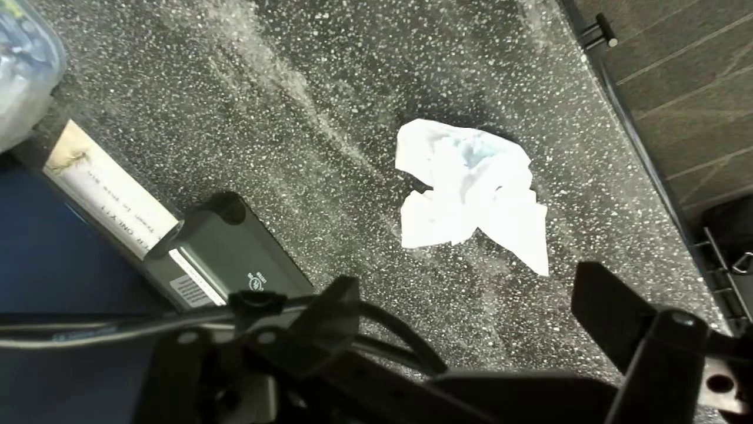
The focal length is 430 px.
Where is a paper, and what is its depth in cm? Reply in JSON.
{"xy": [463, 161], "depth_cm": 30.6}
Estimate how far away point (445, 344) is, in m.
0.51
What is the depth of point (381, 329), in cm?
51.8
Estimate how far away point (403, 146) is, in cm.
34.8
